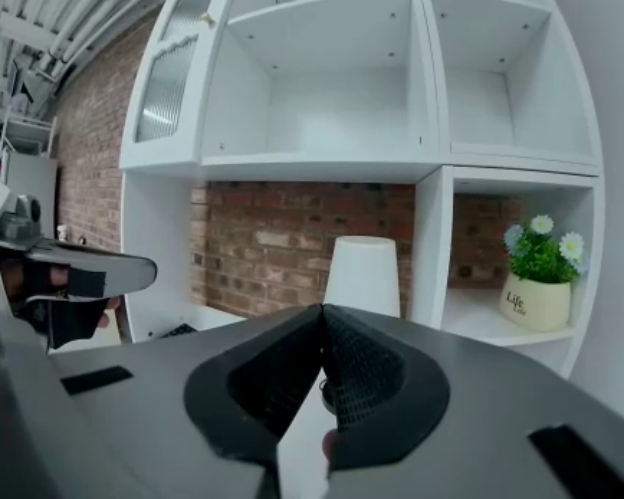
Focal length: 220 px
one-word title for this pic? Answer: Shelving
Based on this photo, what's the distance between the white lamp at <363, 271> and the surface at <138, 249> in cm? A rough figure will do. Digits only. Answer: 58
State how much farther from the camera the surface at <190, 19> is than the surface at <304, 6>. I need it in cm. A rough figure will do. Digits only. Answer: 6
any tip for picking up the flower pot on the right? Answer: Grip it by the sides of the pot and keep it upright so the flowers don't get crushed.
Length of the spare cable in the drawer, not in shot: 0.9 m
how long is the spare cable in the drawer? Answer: The spare cable is 0.9 m long.
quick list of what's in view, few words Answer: white shelves, lampshade-like object, potted flowers, brick wall, grippers
